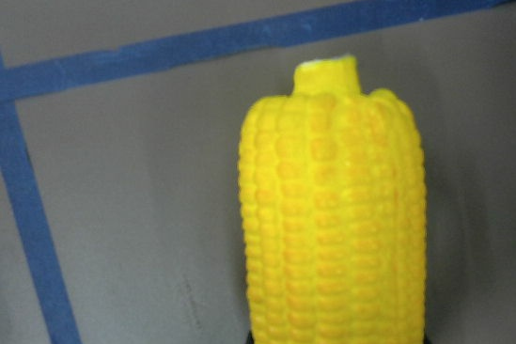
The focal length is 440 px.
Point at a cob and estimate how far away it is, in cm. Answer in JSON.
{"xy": [333, 191], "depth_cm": 10.5}
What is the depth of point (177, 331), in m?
0.16
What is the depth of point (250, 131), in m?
0.11
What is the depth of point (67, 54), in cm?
14.1
